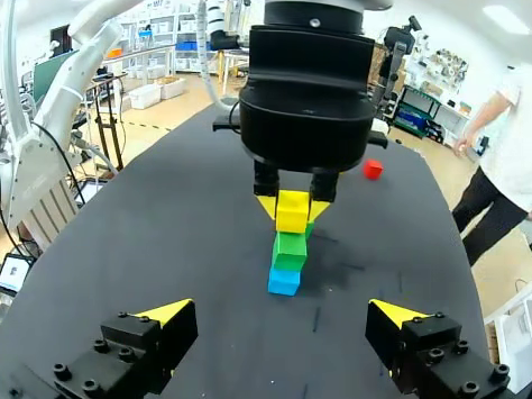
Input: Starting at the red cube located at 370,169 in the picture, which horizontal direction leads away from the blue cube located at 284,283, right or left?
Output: right
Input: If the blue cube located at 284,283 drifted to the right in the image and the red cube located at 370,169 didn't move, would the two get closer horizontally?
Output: yes
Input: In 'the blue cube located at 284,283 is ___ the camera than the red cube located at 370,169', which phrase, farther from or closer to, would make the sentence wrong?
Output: farther from
